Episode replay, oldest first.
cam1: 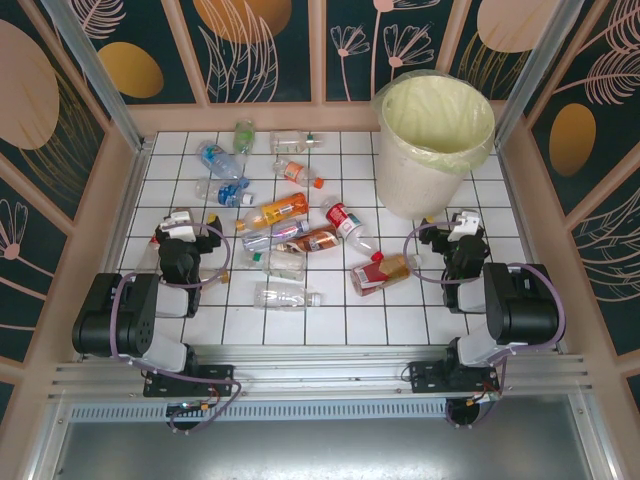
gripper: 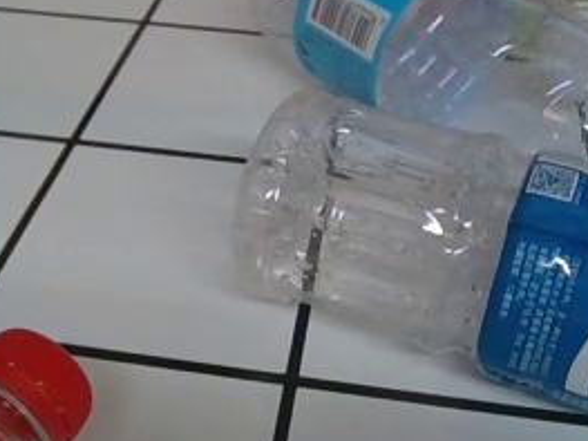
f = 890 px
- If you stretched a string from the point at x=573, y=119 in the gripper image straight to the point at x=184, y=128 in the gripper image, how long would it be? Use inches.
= 5.8
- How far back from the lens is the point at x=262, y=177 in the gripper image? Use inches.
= 9.6
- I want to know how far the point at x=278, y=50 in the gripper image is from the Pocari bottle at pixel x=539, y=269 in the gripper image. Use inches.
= 8.4
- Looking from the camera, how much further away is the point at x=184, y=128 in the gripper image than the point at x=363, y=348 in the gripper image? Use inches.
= 3.4
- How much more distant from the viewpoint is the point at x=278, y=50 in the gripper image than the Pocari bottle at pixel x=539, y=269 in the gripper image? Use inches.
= 7.2
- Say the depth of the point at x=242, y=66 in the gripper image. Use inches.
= 15.2
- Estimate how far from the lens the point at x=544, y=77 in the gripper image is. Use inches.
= 11.3
